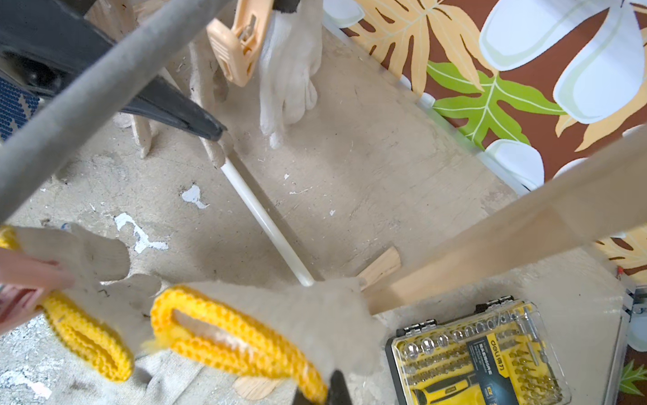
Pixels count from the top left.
depth at the point at x=615, y=385 (centimetres):
41.8
camera-to-point at x=474, y=398 distance (centimetres):
31.4
larger camera distance the point at x=451, y=32 or the point at x=449, y=384:
point at x=451, y=32
camera range to the point at x=403, y=337 (centimetres):
32.0
depth separation the point at x=499, y=396 to the point at x=616, y=345 (centimetres):
11.2
